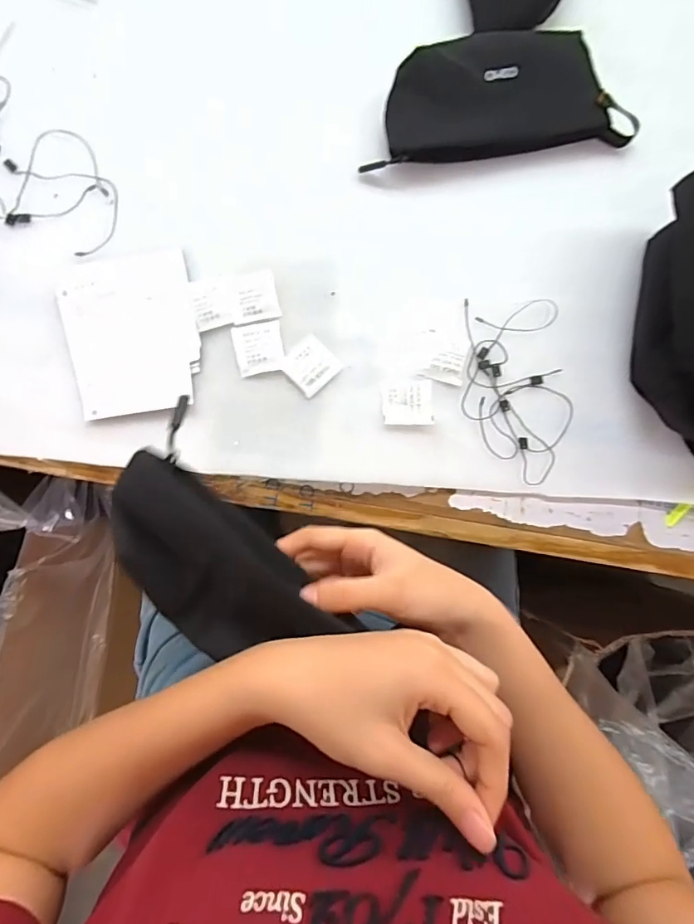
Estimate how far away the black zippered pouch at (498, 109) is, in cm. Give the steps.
Edge pixels: (360, 167), (630, 141)
Real size ≈ 23.4 cm
Size in the image = √((630 - 360)² + (167 - 141)²) = 271 px
Focal length ≈ 490 px
Distance = focal length · real size / size in the image = 490 · 23.4 / 271 = 42.3 cm
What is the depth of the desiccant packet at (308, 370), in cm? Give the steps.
Edge pixels: (293, 346), (327, 384)
Real size ≈ 4.3 cm
Size in the image = √((327 - 293)² + (384 - 346)²) = 51 px
Distance = focal length · real size / size in the image = 490 · 4.3 / 51 = 41.3 cm
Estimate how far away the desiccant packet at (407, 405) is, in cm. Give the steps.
Edge pixels: (381, 402), (432, 402)
Real size ≈ 4.3 cm
Size in the image = 432 - 381 = 51 px
Distance = focal length · real size / size in the image = 490 · 4.3 / 51 = 41.3 cm
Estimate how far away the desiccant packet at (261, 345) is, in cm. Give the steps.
Edge pixels: (254, 323), (263, 374)
Real size ≈ 4.4 cm
Size in the image = √((263 - 254)² + (374 - 323)²) = 52 px
Distance = focal length · real size / size in the image = 490 · 4.4 / 52 = 41.5 cm
